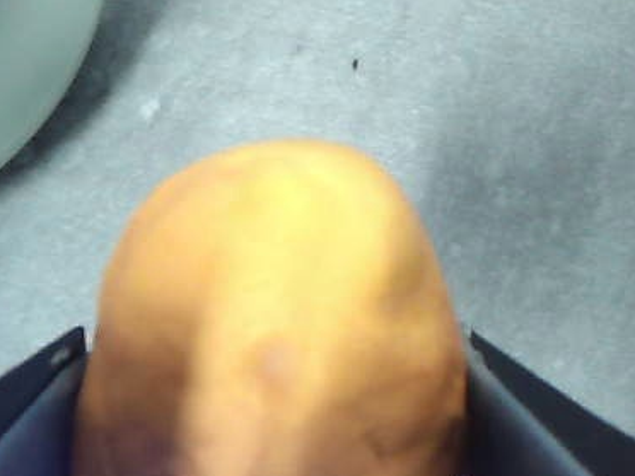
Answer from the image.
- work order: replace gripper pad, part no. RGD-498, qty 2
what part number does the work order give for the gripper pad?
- the part number is RGD-498.
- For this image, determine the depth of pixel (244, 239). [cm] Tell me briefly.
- 10.0cm from the camera.
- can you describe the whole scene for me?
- it's a blurry close-up of a rounded, orange-brown object in front of a mottled grey surface. dark gripper parts show at the bottom left and right. part of a pale, curved object is in the top left corner.
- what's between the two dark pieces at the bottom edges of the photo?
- a rounded orange-brown thing that looks like a potato is between them.
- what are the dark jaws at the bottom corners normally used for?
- they're normally used for gripping and picking things up.
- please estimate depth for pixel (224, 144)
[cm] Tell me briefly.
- Somewhere near 31.0cm.
